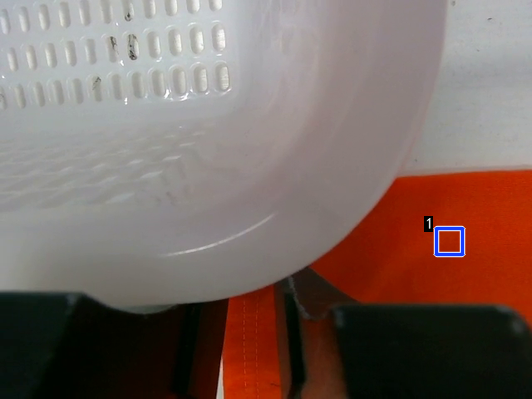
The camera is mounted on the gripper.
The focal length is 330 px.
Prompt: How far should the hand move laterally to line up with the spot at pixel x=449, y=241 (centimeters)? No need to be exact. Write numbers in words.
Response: right by nine centimetres

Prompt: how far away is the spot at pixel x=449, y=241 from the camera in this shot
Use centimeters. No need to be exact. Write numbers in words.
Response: fifteen centimetres

